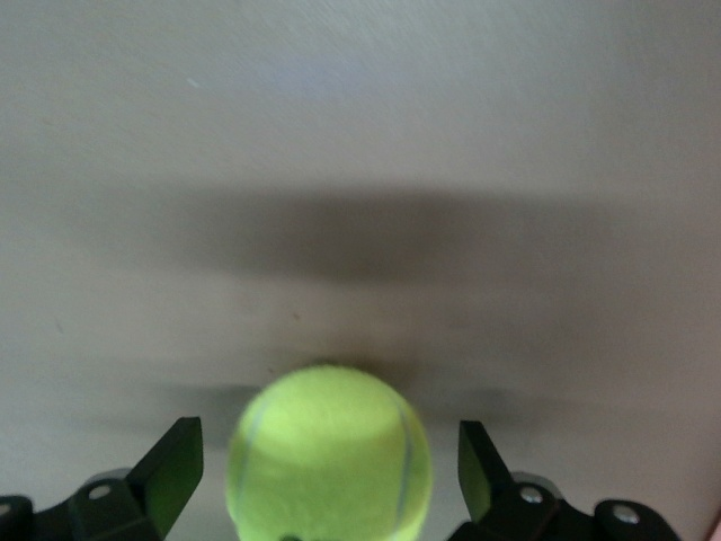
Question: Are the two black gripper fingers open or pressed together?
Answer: open

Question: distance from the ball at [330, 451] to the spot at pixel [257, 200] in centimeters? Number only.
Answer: 8.4

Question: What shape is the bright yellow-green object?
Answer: round, like a sphere

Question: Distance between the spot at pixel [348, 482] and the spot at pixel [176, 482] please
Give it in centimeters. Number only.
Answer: 5.1

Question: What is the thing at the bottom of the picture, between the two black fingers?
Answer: a tennis ball

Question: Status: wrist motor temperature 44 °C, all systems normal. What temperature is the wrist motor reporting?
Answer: The wrist motor is reporting 44 °C.

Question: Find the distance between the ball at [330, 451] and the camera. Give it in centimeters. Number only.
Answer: 13.0

